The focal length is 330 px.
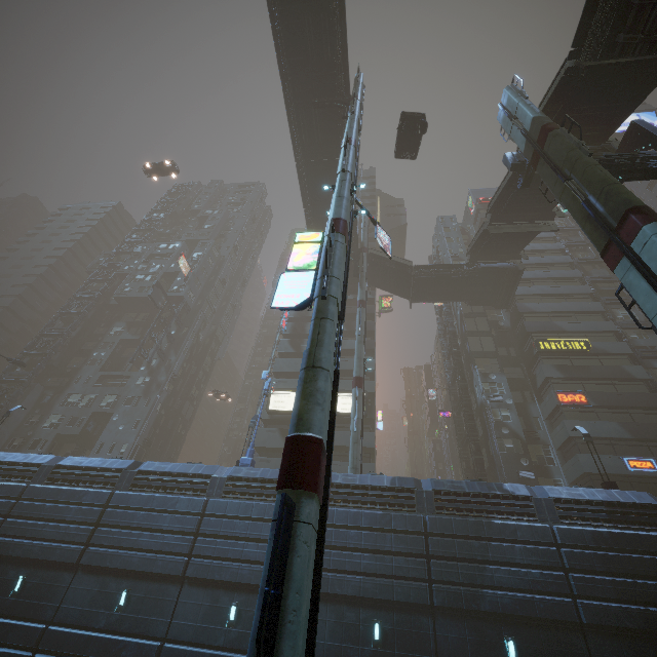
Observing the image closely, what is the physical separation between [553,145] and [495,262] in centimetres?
2158

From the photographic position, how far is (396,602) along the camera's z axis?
14.8 m

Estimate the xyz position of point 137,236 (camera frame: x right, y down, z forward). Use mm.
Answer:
(-40797, -19578, 70000)

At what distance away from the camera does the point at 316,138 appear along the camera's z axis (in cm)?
3108

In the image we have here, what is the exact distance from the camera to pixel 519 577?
14.9 metres

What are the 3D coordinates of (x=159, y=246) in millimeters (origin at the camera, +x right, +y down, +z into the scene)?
(-31133, -15046, 60562)

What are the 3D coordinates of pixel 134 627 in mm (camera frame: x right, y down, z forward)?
(-9052, 13999, 15367)

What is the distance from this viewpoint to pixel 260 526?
17453mm

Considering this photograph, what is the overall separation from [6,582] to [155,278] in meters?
43.3

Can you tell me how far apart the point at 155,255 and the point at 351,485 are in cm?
5652

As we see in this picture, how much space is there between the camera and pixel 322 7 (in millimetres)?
24453

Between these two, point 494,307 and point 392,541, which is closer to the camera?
point 392,541

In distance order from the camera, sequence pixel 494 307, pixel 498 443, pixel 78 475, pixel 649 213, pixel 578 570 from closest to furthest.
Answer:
pixel 649 213 < pixel 578 570 < pixel 78 475 < pixel 498 443 < pixel 494 307

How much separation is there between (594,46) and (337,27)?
59.9 ft

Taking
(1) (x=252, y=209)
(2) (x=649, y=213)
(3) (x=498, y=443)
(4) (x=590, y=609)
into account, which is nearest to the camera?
(2) (x=649, y=213)

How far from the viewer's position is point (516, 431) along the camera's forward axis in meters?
30.3

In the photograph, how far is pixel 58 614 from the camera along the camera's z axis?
631 inches

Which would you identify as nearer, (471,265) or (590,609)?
(590,609)

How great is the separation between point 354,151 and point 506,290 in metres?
27.9

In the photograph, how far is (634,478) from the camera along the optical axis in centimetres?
2570

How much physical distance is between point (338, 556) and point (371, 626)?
290cm

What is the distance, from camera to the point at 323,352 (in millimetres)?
8547

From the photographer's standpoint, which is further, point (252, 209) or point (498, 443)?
point (252, 209)
